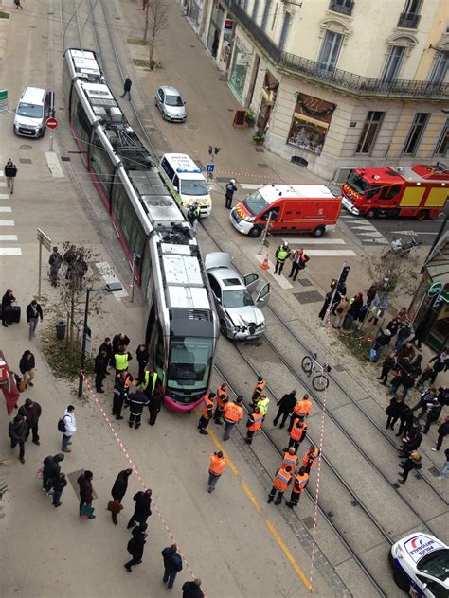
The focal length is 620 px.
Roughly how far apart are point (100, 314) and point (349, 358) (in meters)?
9.21

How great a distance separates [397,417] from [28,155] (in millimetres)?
22152

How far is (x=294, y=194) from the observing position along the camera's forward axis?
96.5 ft

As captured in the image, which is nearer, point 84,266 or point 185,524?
point 185,524

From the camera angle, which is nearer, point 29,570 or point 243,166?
point 29,570

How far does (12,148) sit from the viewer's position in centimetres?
3172

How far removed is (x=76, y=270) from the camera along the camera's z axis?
19.9 meters

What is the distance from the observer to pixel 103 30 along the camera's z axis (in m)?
51.1

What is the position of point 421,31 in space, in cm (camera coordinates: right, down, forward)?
(1027, -1399, 3266)

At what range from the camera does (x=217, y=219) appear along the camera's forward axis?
30234 mm

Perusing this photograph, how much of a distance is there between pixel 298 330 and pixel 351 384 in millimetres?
3116

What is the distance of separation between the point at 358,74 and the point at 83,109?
47.4ft

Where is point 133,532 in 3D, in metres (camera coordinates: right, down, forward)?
(-2.03, 5.20, 13.91)

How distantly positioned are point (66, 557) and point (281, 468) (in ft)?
18.5

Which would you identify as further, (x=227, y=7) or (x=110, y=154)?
(x=227, y=7)

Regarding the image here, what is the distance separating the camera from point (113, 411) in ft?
60.0

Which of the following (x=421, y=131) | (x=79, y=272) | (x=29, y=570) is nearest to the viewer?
(x=29, y=570)

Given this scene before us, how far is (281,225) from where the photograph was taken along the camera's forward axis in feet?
97.4

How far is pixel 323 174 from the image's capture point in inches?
1439

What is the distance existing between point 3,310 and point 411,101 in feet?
84.5

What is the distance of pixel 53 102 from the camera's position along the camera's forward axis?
35875 millimetres

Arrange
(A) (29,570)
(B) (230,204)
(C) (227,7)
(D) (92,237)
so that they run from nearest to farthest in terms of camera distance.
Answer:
(A) (29,570), (D) (92,237), (B) (230,204), (C) (227,7)

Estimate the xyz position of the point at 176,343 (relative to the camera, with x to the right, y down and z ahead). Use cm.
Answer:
(-136, 128, 1775)
